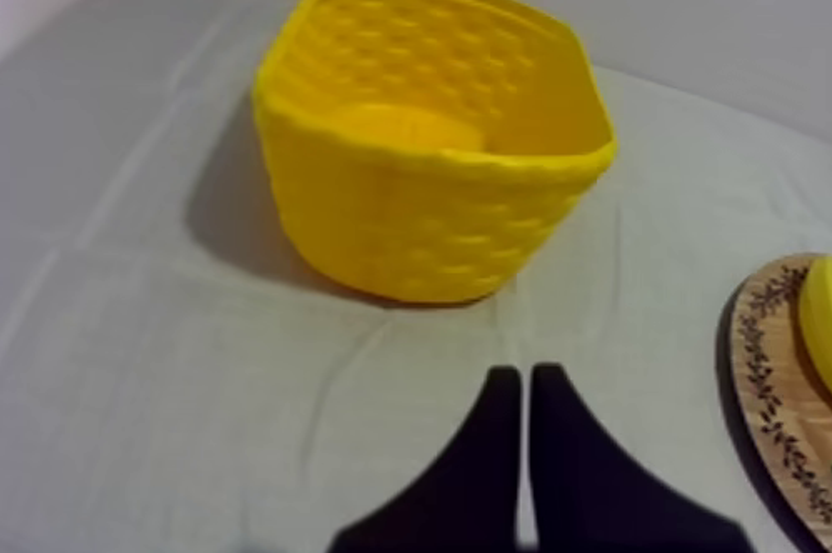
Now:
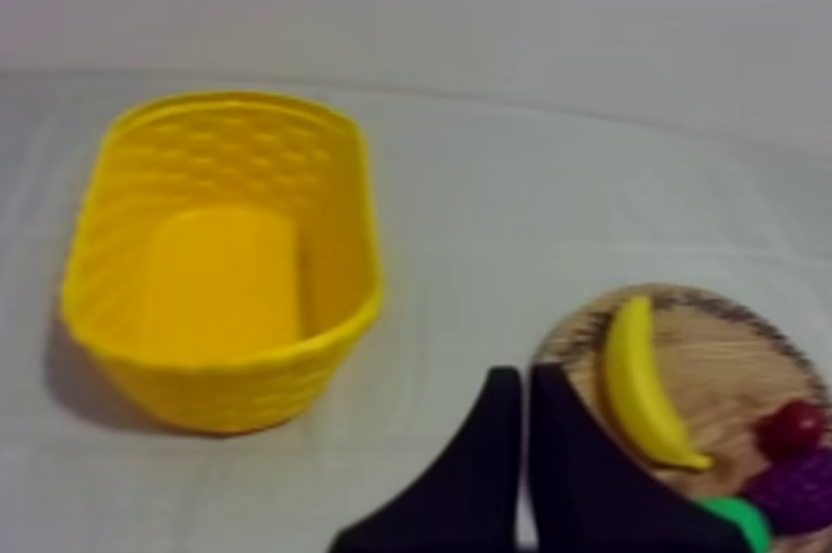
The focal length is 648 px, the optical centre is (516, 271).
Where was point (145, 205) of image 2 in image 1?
[332, 80]
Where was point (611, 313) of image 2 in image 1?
[800, 271]
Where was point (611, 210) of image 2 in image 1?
[788, 195]
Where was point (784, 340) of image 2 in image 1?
out of view
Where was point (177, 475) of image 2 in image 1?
[325, 336]
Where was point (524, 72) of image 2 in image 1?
[703, 61]
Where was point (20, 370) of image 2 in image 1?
[154, 208]
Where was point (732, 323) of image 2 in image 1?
out of view
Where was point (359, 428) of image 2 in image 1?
[547, 329]
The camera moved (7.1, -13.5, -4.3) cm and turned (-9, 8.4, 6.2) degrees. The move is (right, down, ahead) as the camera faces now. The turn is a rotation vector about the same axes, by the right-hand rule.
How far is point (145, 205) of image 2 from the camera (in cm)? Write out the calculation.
In image 1: (332, 80)
Lens distortion: too large to triangulate
Estimated depth: about 43.3 cm
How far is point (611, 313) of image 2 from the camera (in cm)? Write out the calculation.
In image 1: (800, 271)
Lens distortion: too large to triangulate
Estimated depth: about 55.2 cm
